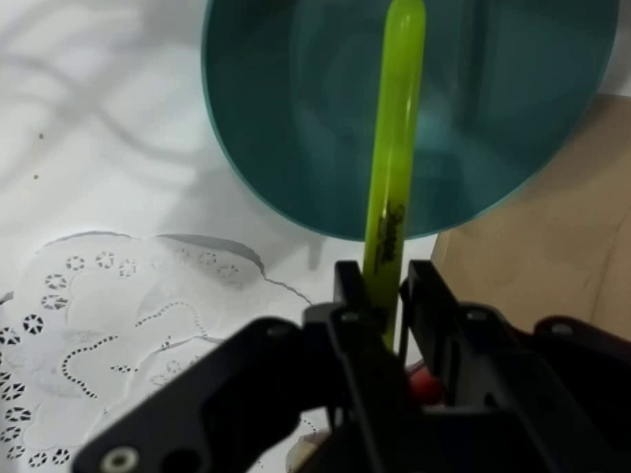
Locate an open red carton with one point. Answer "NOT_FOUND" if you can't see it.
NOT_FOUND
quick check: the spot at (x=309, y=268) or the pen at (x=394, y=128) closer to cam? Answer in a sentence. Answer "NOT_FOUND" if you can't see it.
The pen at (x=394, y=128) is the nearer one.
